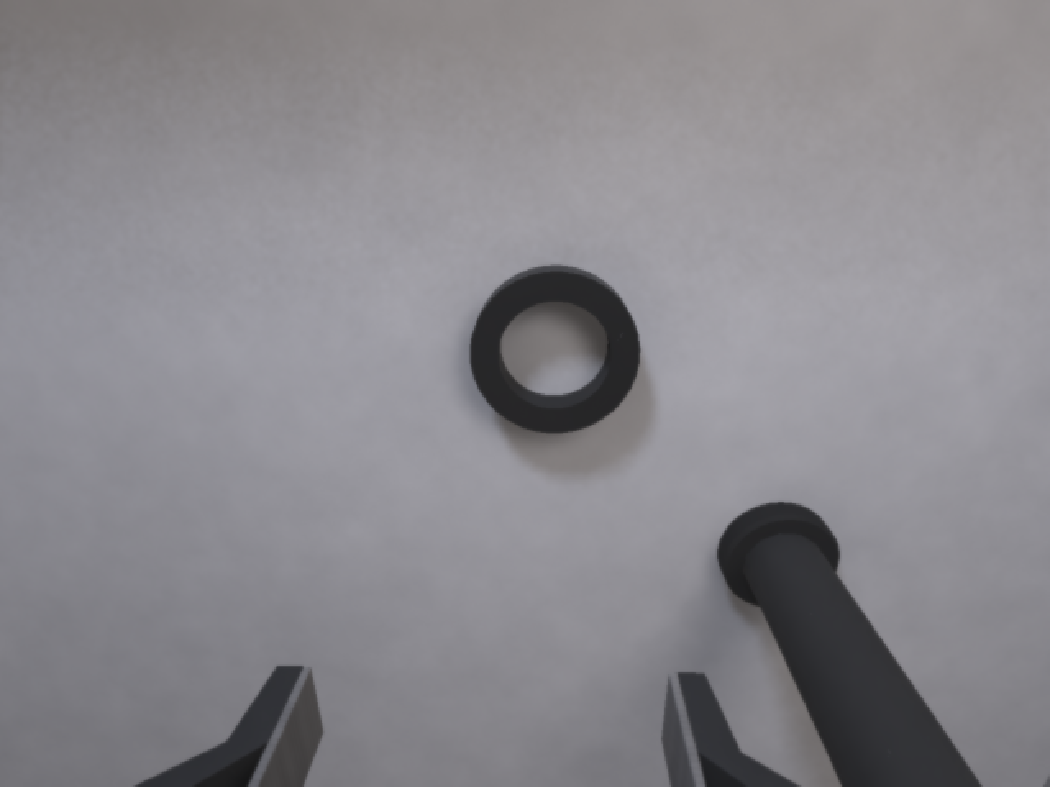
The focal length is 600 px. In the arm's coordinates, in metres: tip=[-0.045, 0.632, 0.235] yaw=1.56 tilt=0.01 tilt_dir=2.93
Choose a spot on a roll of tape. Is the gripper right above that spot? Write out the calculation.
Roll of tape: pixel (579, 400)
Going straight down, the gripper lands at: (527, 305)
Error right in the picture ≈ 0.037 m
Error up in the picture ≈ -0.062 m
Picture right, in the arm's axes = (cos(yaw), sin(yaw)) = (cos(1.56), sin(1.56)) = (0.011, 1.000)
Picture up, in the arm's axes = (-sin(yaw), cos(yaw)) = (-1.000, 0.011)
Move = error right × picture right + error up × picture up = 0.037 × (0.011, 1.000) + (-0.062) × (-1.000, 0.011) = (0.062, 0.036) m
Target = tip + move = (-0.045, 0.632) + (0.062, 0.036) = (0.017, 0.668) m
Length of the move = √(0.062² + 0.036²) = 0.072 m
Lined up (within 0.02 m)? 0.072 ≥ 0.02, so no
